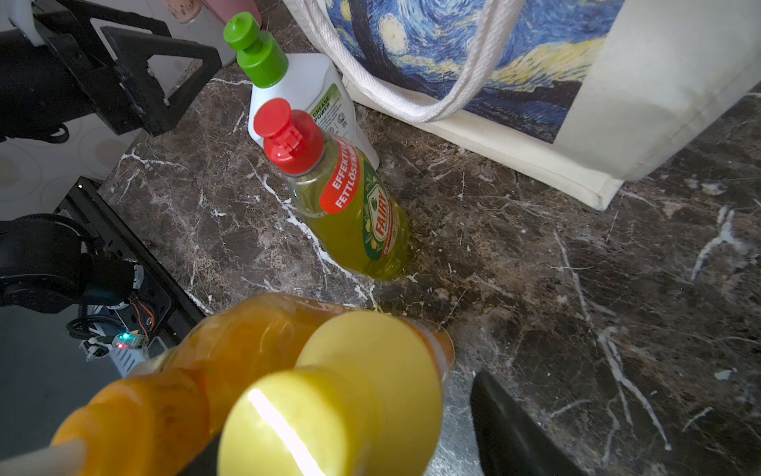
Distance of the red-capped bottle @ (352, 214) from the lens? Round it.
7 in
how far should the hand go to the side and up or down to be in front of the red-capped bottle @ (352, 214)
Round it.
left: 1 in, up: 1 in
